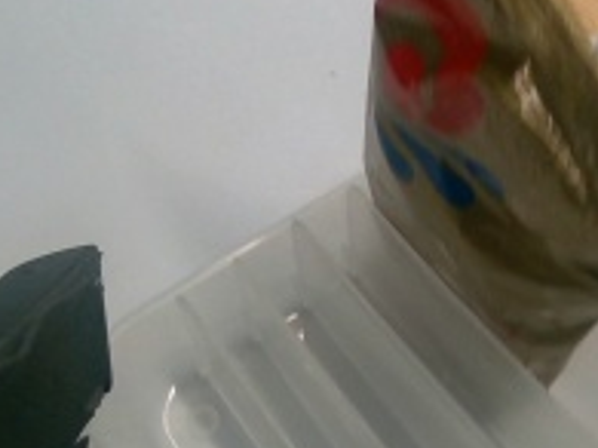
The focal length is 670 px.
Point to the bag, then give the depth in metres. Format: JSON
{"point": [501, 164], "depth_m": 0.155}
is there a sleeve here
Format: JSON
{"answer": false}
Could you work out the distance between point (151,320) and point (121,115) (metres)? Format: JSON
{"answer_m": 0.152}
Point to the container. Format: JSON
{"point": [286, 440]}
